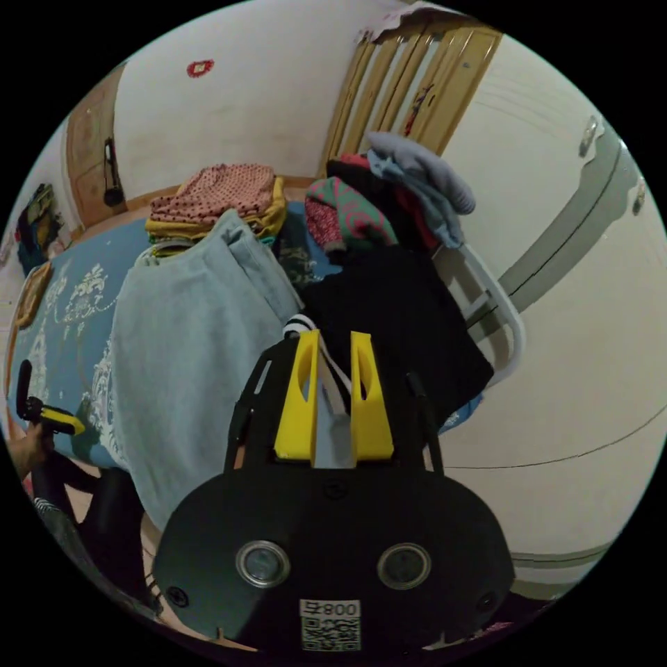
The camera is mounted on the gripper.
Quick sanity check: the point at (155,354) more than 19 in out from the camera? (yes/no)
No
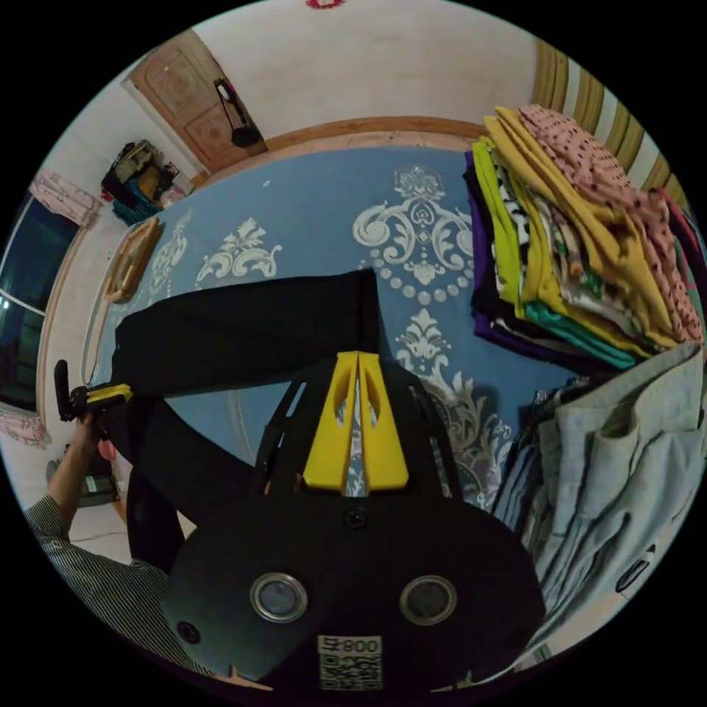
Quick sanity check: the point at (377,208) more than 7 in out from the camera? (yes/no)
Yes
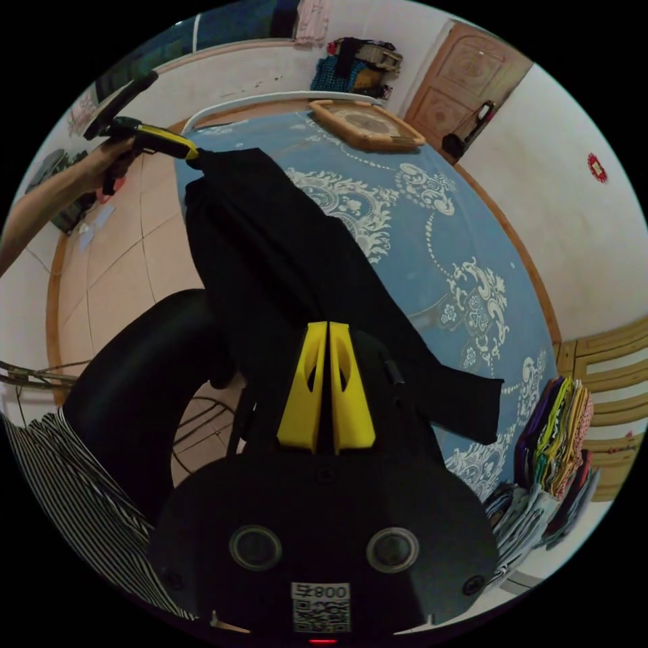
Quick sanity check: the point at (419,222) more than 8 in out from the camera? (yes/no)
Yes
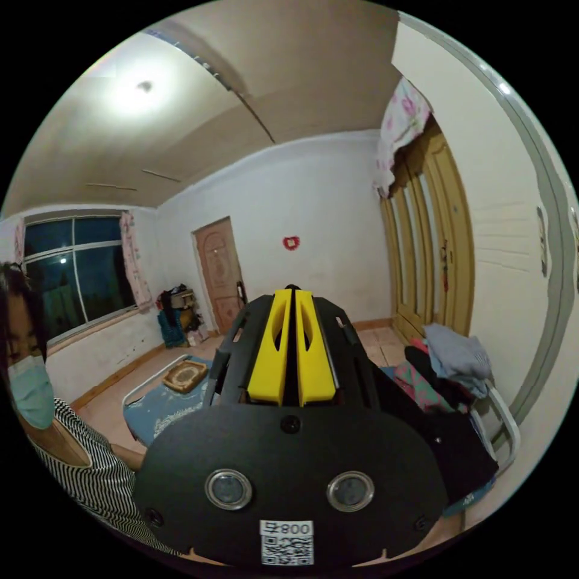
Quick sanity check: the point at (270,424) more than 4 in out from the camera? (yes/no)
No
